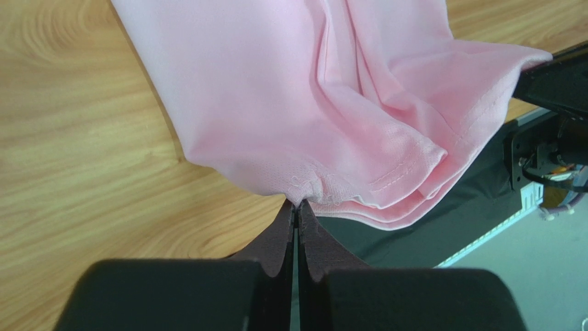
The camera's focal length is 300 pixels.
For point [56, 276] and point [476, 25], whose distance to the camera is larger?
Point [476, 25].
Quick sanity check: point [395, 175] more than 40 centimetres out from the camera? (yes/no)
No.
How do point [159, 156] and point [425, 244] compare, which is closer to the camera?
Point [159, 156].
Depth reading at point [98, 290]?
3.1 centimetres.
What distance is point [492, 63] from the camera at?
16.9 centimetres.
Q: distance between point [56, 276] and point [98, 290]?
20.3 centimetres.
